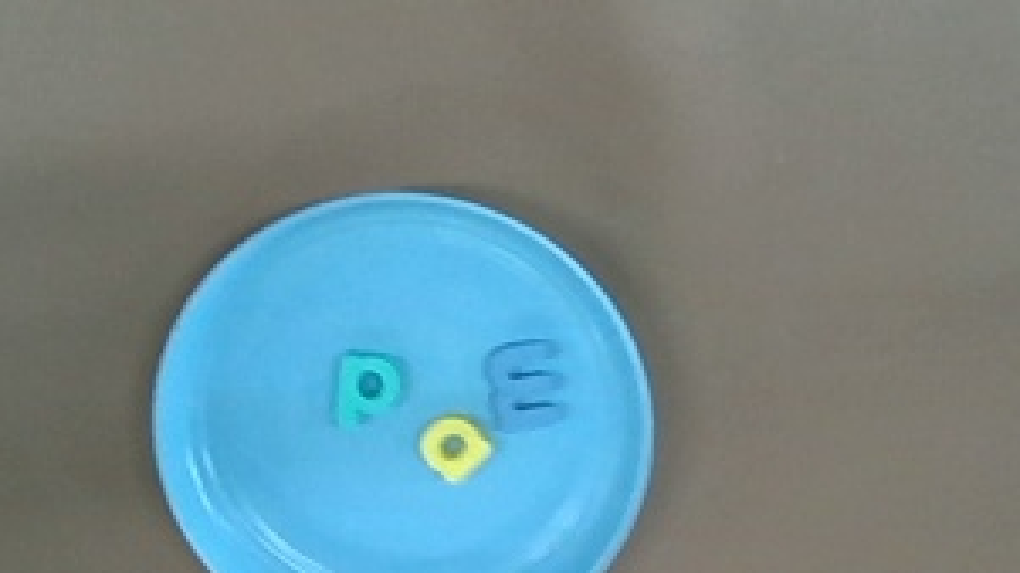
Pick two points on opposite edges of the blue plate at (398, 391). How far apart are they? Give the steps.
Physical size ≈ 19.9 cm
Opposite edges: (154, 427), (652, 427)
Size in pixels = 652 - 154 = 498 px
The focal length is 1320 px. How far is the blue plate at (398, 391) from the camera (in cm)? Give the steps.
Distance from the camera = focal length * physical size / size in pixels = 1320 * 19.9 / 498 = 52.7 cm
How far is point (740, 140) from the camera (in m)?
0.522
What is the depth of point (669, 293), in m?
0.537
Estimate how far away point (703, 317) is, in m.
0.539
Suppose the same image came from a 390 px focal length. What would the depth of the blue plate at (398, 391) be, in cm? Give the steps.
Distance from the camera = focal length * physical size / size in pixels = 390 * 19.9 / 498 = 15.6 cm
